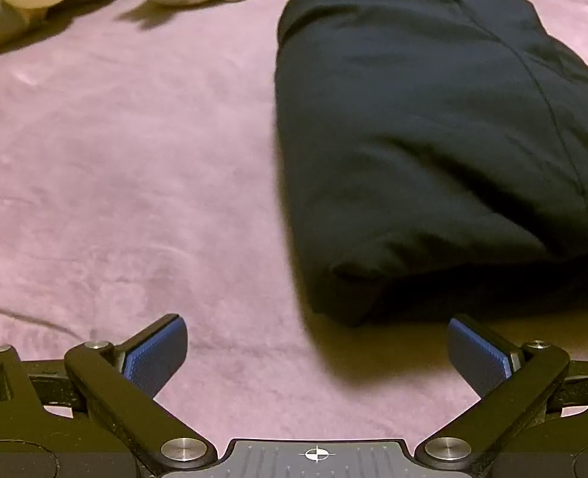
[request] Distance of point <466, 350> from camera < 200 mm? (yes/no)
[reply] Yes
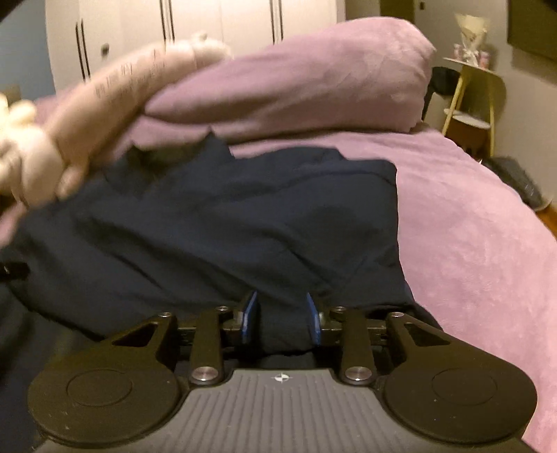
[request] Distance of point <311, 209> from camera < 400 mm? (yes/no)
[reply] Yes
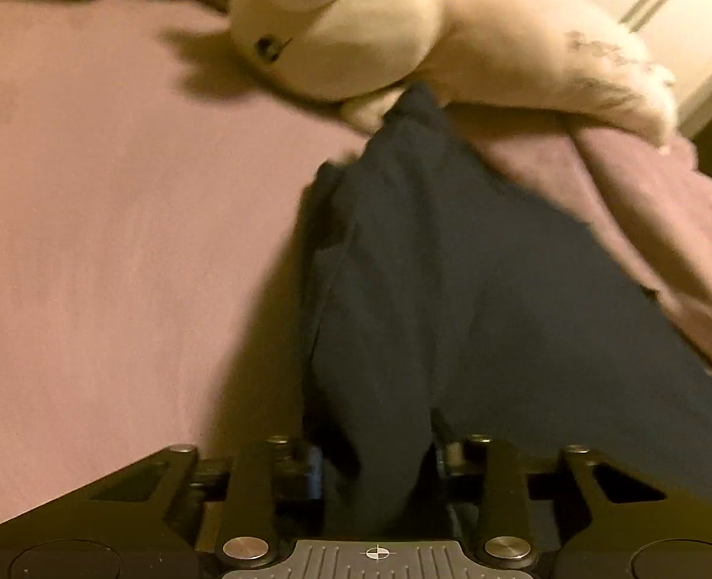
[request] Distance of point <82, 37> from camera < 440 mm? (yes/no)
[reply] Yes
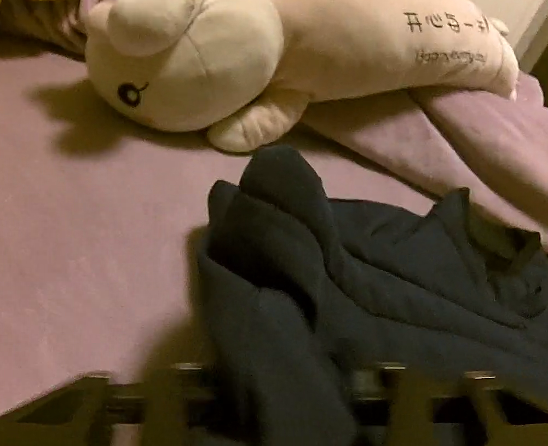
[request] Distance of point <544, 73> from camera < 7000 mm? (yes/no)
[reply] Yes
